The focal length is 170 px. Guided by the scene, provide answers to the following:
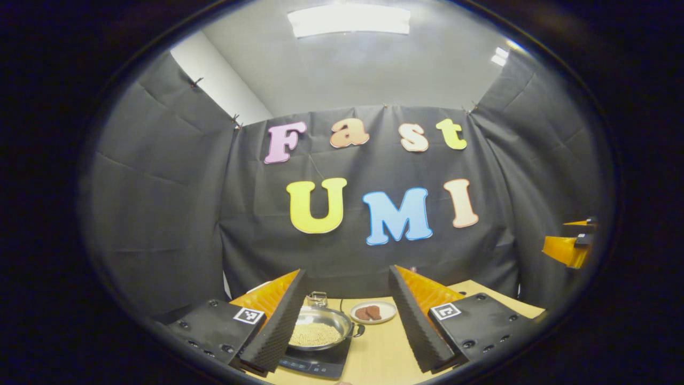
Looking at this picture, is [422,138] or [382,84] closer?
[422,138]

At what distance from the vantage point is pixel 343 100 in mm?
2549

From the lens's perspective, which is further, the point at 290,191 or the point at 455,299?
the point at 290,191

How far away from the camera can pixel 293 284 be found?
0.353 feet

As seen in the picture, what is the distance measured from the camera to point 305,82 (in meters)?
2.135

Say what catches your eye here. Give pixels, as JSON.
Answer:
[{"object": "steel pot", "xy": [319, 326]}, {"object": "black induction cooktop", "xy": [315, 362]}, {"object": "glass jar", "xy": [317, 298]}]

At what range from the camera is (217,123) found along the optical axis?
3.114 ft

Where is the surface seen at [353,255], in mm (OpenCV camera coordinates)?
(59, 372, 867)

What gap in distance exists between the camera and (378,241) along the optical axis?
34.42 inches

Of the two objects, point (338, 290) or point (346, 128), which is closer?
point (338, 290)

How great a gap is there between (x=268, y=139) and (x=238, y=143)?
0.285 metres

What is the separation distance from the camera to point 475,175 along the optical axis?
83.0cm

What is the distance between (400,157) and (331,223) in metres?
0.615

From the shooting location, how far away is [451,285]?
2.294 ft

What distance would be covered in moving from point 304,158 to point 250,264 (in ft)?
2.771

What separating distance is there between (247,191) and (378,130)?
980mm

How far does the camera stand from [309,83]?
217.4cm

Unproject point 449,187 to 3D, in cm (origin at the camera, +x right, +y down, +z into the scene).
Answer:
(63.4, -5.2, 87.5)
